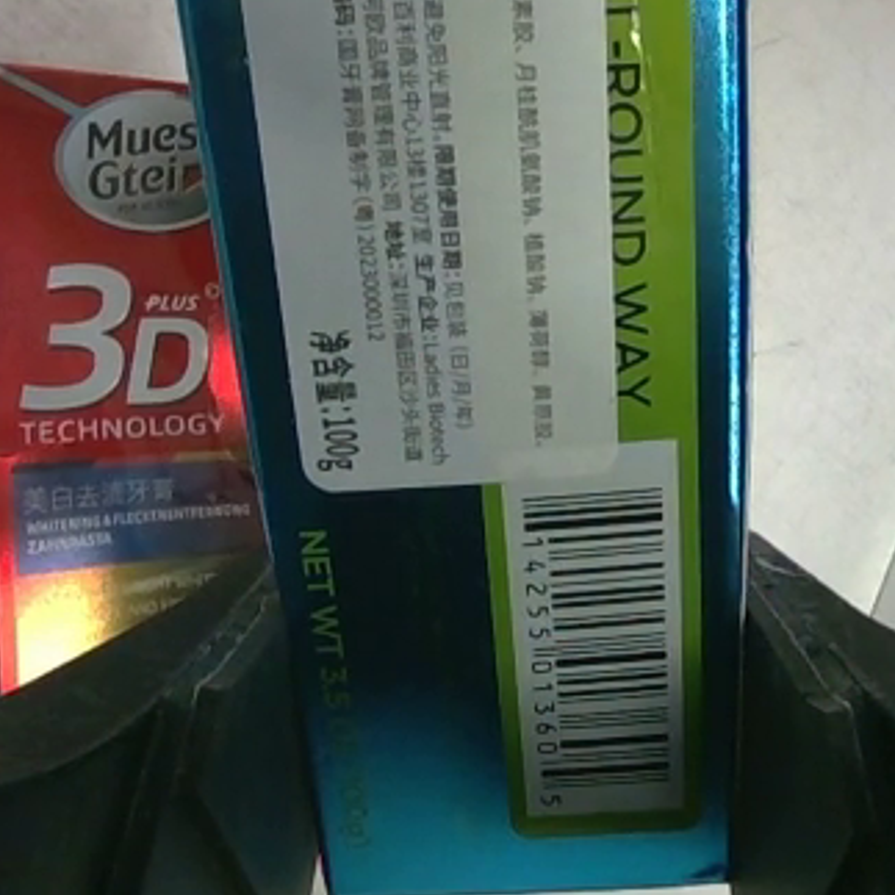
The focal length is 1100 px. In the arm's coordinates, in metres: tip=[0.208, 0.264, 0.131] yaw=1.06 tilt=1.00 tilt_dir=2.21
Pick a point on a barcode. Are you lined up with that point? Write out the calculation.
Barcode: pixel (599, 647)
Where the gripper would land if it went straight down: (269, 482)
Gap right in the picture ≈ -0.013 m (measured in the arm's xy plane; from this camera angle, the point appears right of the landing spot)
Gap up in the picture ≈ -0.006 m
Picture right, in the arm's axes = (cos(yaw), sin(yaw)) = (cos(1.06), sin(1.06)) = (0.489, 0.872)
Picture up, in the arm's axes = (-sin(yaw), cos(yaw)) = (-0.872, 0.489)
Move = gap right · picture right + gap up · picture up = -0.013 · (0.489, 0.872) + (-0.006) · (-0.872, 0.489) = (-0.001, -0.014) m
Goal = tip + move = (0.208, 0.264) + (-0.001, -0.014) = (0.207, 0.250) m
Length of the move = √((-0.001)² + (-0.014)²) = 0.014 m
Lined up (within 0.02 m)? 0.014 < 0.02, so yes
